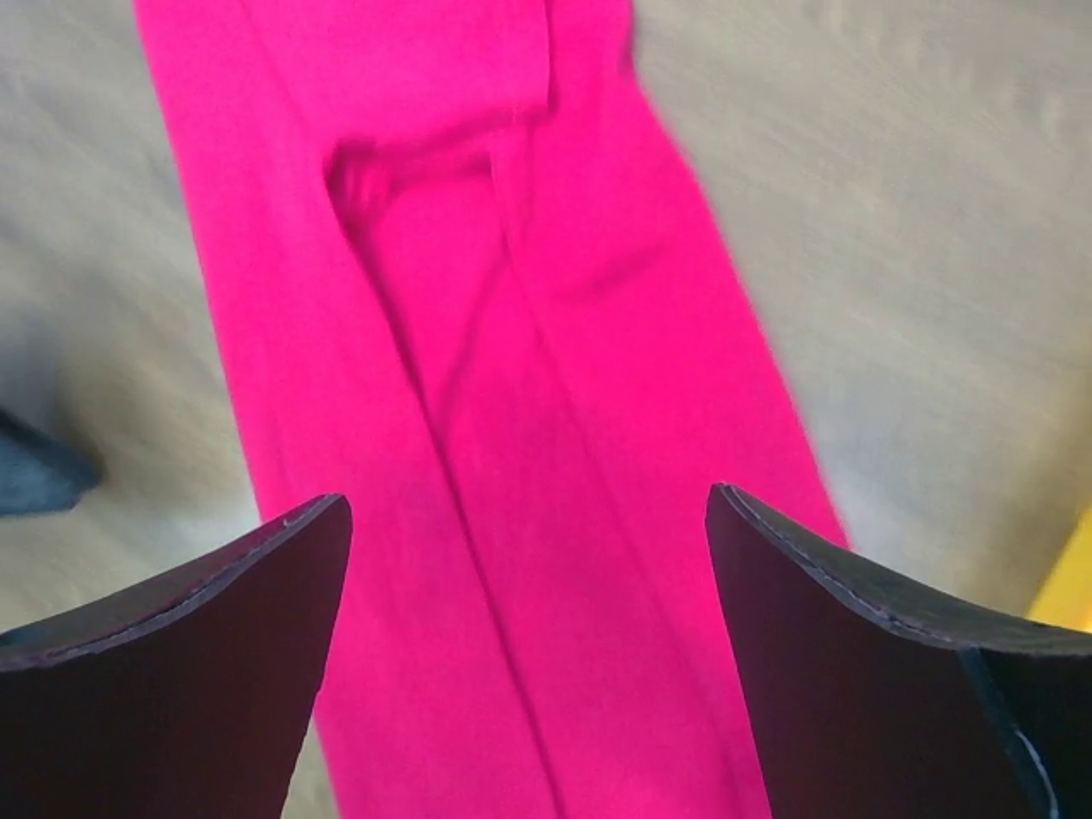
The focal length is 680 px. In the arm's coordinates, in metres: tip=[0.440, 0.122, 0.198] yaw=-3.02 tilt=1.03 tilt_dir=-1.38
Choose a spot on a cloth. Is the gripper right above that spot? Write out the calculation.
Cloth: at (487, 328)
Spot straight below the gripper: (587, 510)
Gap right in the image ≈ -0.045 m
Gap up in the image ≈ 0.086 m
Image right, in the arm's axes = (cos(yaw), sin(yaw)) = (cos(-3.02), sin(-3.02)) = (-0.993, -0.121)
Image up, in the arm's axes = (-sin(yaw), cos(yaw)) = (0.121, -0.993)
Move = gap right · image right + gap up · image up = -0.045 · (-0.993, -0.121) + 0.086 · (0.121, -0.993) = (0.055, -0.080) m
New position = tip + move = (0.440, 0.122) + (0.055, -0.080) = (0.495, 0.042) m
Distance to move = √(0.055² + (-0.080)²) = 0.097 m
Lined up (within 0.02 m)? 0.097 ≥ 0.02, so no
